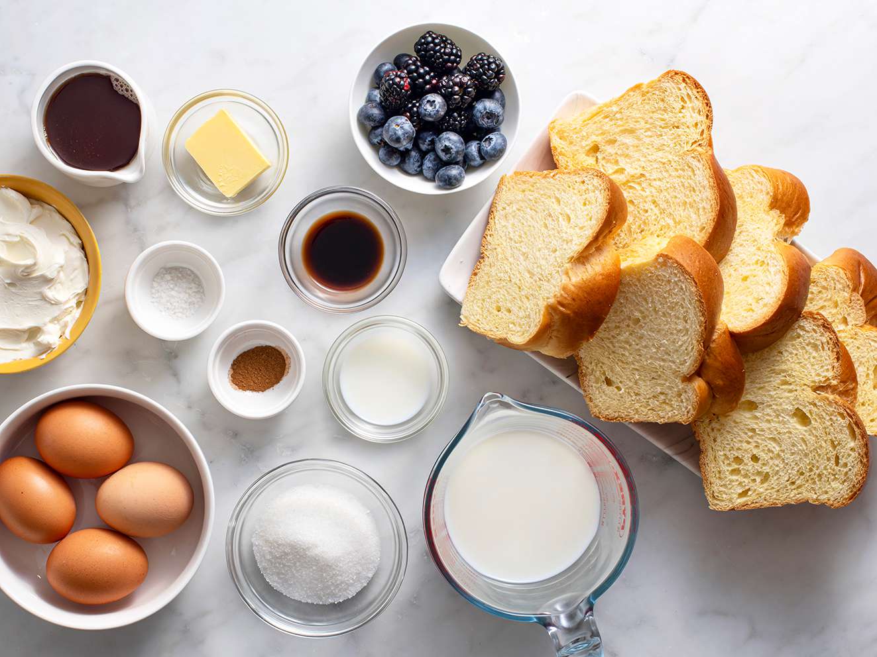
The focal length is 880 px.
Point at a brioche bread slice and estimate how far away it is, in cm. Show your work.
Position in the image: (789, 428)
Edges: (739, 509), (836, 336)
Size in the image = sqrt((836 - 739)**2 + (509 - 336)**2) = 198 px
Physical size ~ 12.1 cm
Depth = focal length * physical size / size in the image = 880 * 12.1 / 198 = 53.8 cm
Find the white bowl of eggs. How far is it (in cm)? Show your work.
Position in the image: (91, 505)
Edges: (59, 624), (124, 390)
Size in the image = sqrt((124 - 59)**2 + (624 - 390)**2) = 243 px
Physical size ~ 14.5 cm
Depth = focal length * physical size / size in the image = 880 * 14.5 / 243 = 52.5 cm
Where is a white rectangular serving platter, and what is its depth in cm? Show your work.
Position in the image: (564, 367)
Edges: (516, 165), (695, 471)
Size in the image = sqrt((695 - 516)**2 + (471 - 165)**2) = 355 px
Physical size ~ 22.8 cm
Depth = focal length * physical size / size in the image = 880 * 22.8 / 355 = 56.5 cm
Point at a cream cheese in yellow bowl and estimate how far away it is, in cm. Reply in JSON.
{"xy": [3, 274], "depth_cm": 52.0}
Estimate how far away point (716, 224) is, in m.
0.511
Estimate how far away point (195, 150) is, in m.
0.557
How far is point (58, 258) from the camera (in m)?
0.527
